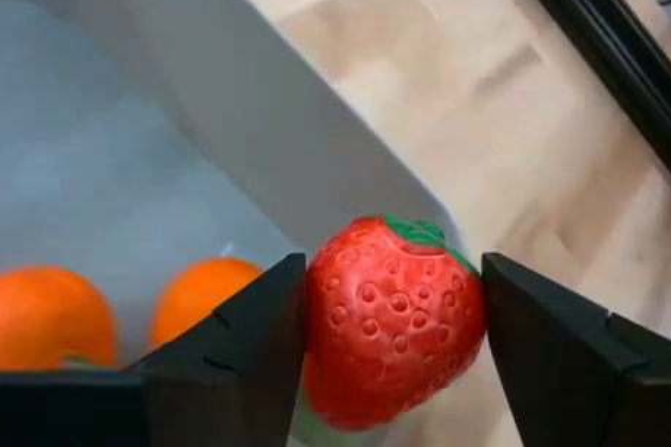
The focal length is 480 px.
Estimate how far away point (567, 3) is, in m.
0.357
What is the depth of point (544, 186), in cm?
29.3
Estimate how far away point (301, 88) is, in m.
0.144
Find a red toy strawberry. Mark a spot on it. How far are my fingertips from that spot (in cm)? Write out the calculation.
Where the fingertips would meet: pixel (398, 271), depth ≈ 11.0 cm
Red toy strawberry: pixel (395, 298), depth ≈ 9.2 cm
Forward = object depth - fingertip depth = 9.2 - 11.0 = -1.8 cm
Right of the fingertips ≈ -0.2 cm
Down from the fingertips ≈ 0.2 cm
Total distance = √(forward² + right² + down²) = √((-1.8)² + (-0.2)² + 0.2²) = 1.8 cm
